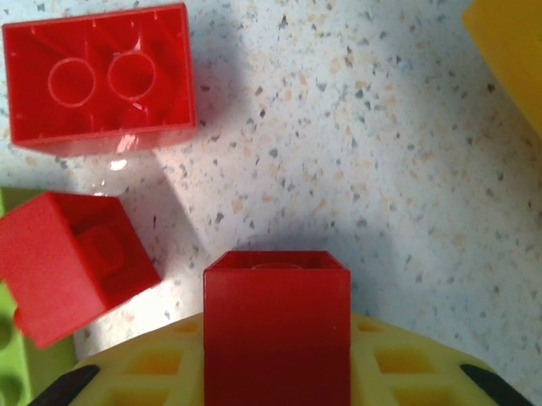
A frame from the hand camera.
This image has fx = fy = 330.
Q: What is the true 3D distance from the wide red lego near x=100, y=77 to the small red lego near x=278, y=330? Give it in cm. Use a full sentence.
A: In the real scene, the wide red lego near x=100, y=77 and the small red lego near x=278, y=330 are separated by 7.7 centimeters, point to point.
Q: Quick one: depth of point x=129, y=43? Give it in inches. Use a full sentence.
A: In camera coordinates, point x=129, y=43 has a depth of 3.6 inches.
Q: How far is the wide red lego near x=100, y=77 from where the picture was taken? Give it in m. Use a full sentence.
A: Measured from the camera, the wide red lego near x=100, y=77 is 0.085 meters away.
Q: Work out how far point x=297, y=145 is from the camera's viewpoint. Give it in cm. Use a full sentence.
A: In camera coordinates, point x=297, y=145 has a depth of 10.3 centimeters.
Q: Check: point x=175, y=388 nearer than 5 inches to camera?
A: yep
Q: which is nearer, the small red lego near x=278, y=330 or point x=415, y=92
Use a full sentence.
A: Comparing how far the small red lego near x=278, y=330 and point x=415, y=92 are from the camera, the nearer is the small red lego near x=278, y=330.
